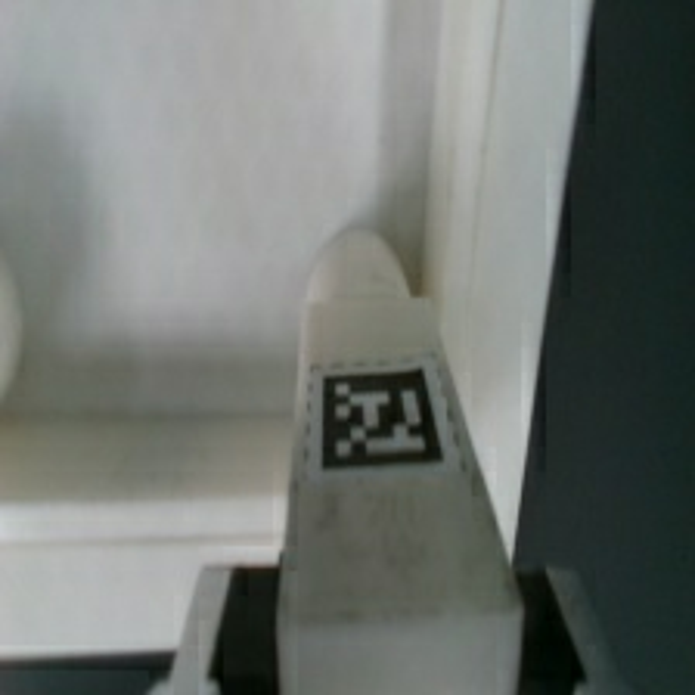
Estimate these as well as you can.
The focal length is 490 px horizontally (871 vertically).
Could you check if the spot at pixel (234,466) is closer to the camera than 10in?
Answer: yes
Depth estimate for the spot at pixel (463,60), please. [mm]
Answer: about 115mm
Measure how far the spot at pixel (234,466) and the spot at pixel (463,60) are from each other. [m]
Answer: about 0.087m
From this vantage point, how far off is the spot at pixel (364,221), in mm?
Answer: about 145mm
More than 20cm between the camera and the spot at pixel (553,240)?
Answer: no
